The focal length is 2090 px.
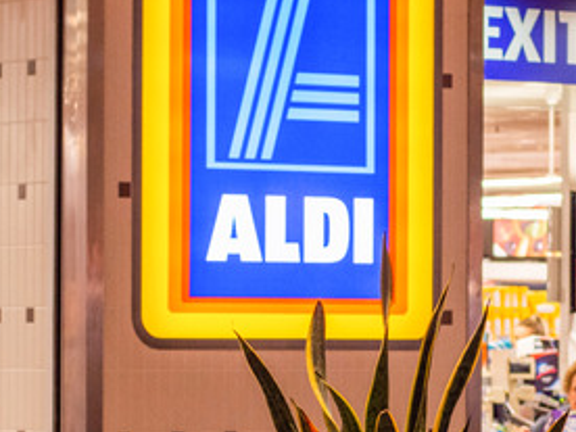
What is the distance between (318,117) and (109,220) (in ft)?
2.46

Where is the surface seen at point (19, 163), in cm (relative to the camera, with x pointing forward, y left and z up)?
(662, 83, 16)

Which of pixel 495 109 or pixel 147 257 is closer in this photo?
pixel 147 257

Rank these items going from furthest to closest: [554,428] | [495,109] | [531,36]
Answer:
[495,109] > [531,36] > [554,428]

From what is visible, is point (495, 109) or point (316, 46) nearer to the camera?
point (316, 46)

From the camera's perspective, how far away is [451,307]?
6786mm

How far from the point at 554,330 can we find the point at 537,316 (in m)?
0.18

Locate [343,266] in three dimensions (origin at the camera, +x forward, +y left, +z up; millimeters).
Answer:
(6647, -175, -159)

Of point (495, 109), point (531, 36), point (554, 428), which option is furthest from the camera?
point (495, 109)

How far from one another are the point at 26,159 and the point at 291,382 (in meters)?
1.07

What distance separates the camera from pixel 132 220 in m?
6.42

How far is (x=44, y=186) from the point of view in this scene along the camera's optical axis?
653cm

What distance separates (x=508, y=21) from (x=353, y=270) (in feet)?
10.6

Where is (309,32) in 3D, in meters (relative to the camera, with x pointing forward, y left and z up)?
(6.62, -0.07, 0.58)

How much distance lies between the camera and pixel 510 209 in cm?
2063

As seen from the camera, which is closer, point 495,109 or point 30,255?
point 30,255

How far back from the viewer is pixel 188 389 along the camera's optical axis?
6436mm

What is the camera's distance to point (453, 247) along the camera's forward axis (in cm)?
676

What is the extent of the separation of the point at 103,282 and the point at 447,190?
1.17 metres

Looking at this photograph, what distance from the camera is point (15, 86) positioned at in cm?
662

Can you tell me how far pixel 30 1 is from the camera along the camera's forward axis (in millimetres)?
6584

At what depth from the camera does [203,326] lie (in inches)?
255

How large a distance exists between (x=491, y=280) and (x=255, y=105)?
1532 centimetres
